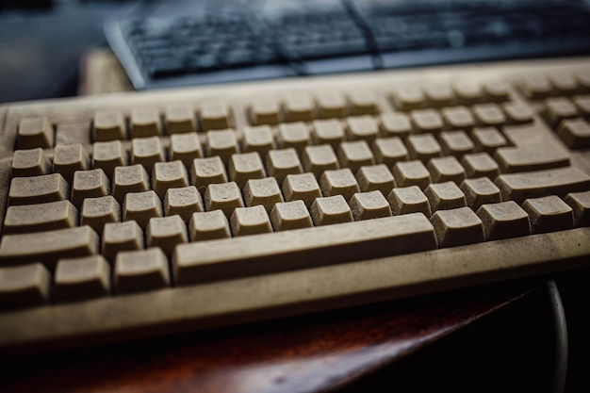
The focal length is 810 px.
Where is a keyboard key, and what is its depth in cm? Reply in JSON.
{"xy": [303, 250], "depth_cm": 34.6}
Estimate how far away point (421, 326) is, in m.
0.352
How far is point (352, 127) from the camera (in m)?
0.418
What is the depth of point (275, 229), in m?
0.359
